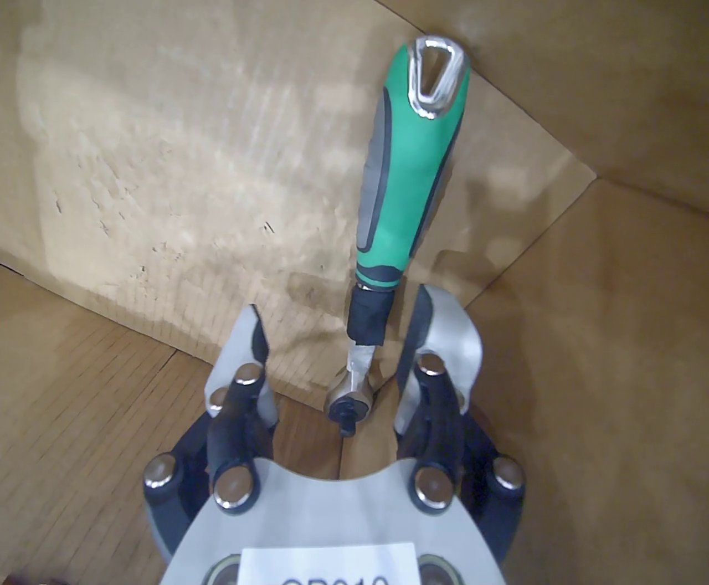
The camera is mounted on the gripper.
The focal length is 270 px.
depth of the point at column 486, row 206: 6.2 in
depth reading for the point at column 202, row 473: 2.8 in
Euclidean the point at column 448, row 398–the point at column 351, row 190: 4.8 in
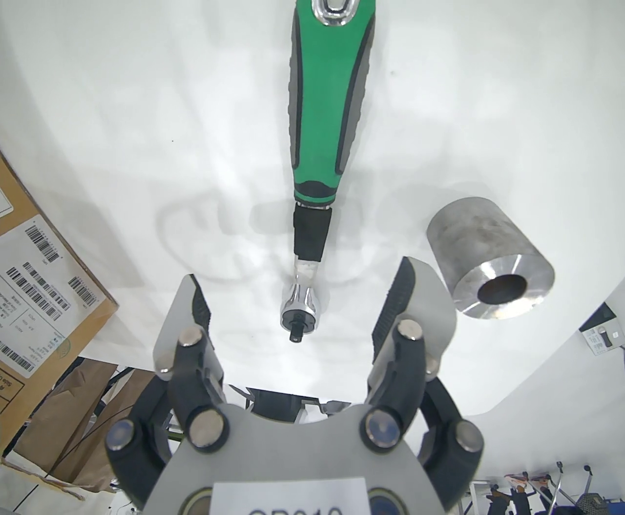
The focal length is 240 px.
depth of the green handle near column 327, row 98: 3.4 in
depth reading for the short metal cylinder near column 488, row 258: 3.6 in
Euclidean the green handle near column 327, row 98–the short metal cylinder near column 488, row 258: 3.5 in
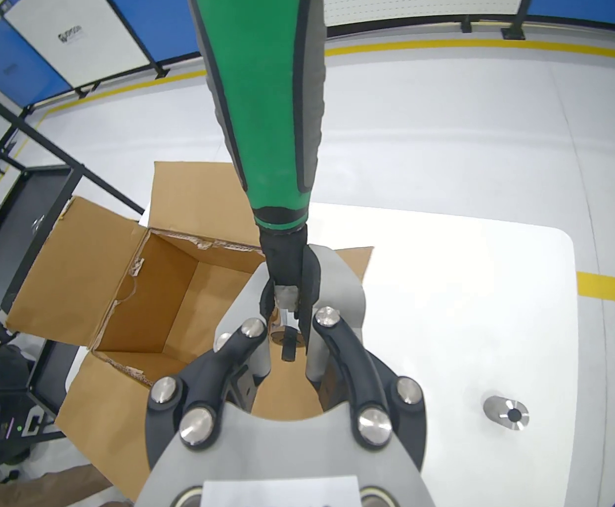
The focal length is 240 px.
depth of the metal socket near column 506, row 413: 12.1 in
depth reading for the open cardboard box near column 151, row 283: 17.0 in
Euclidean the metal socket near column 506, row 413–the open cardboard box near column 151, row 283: 23.3 in
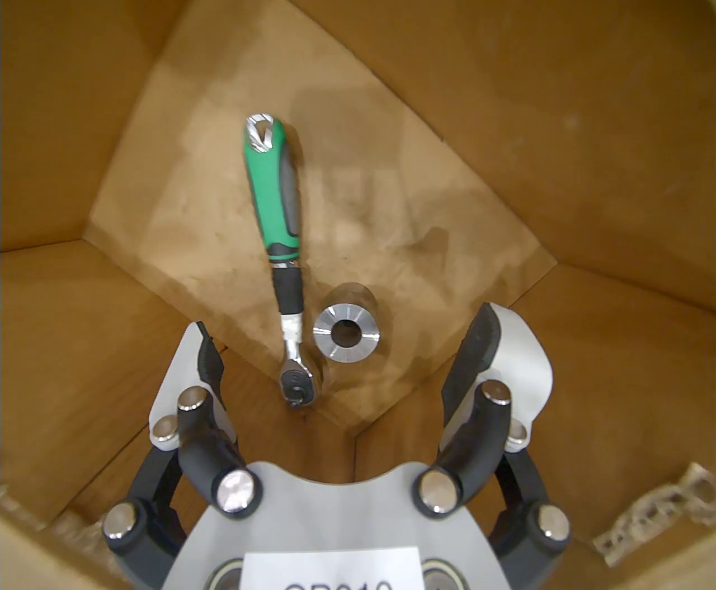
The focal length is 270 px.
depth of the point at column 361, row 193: 7.2 in
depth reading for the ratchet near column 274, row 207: 6.4 in
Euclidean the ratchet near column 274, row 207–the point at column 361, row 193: 2.3 in
